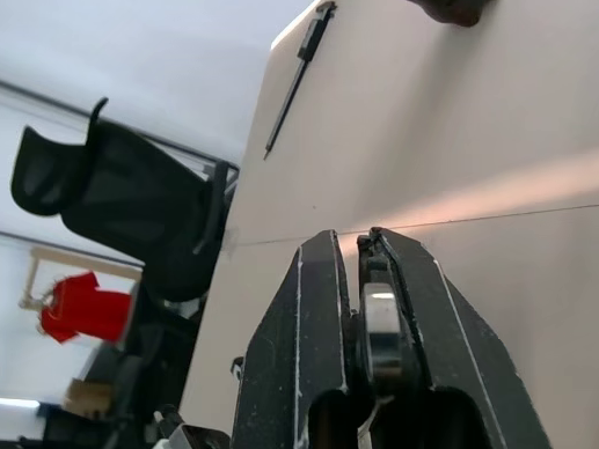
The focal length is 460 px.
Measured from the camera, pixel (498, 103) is 0.31 m away.
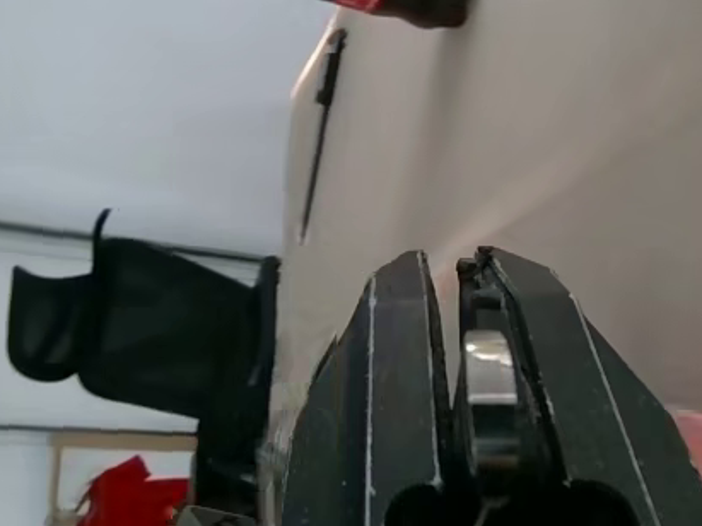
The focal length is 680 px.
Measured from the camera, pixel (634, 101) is 0.28 m away.
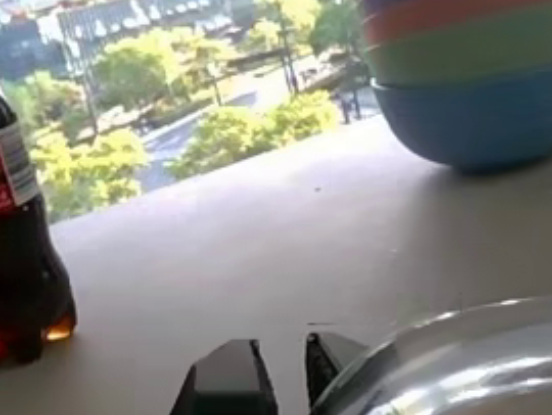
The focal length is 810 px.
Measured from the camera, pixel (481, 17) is 0.39 m away.
